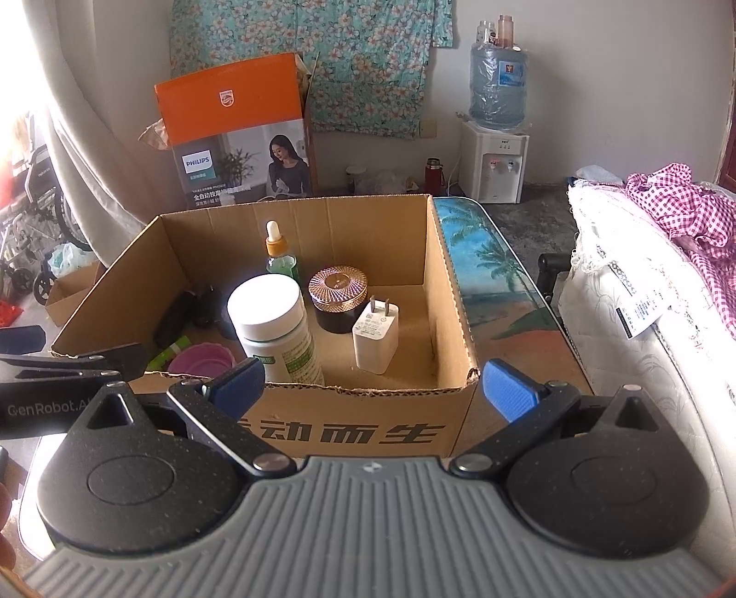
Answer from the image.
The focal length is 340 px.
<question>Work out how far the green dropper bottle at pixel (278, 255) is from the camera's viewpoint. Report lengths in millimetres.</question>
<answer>Its depth is about 344 millimetres.</answer>
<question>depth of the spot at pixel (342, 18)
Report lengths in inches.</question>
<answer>Its depth is about 48.5 inches.</answer>
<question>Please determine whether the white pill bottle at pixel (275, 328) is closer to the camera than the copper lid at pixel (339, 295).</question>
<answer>Yes</answer>
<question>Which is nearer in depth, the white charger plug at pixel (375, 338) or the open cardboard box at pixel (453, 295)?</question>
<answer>The open cardboard box is nearer.</answer>
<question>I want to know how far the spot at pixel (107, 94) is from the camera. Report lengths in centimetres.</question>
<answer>87.0 centimetres.</answer>
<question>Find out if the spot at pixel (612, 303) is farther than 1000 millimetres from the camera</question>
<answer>No</answer>
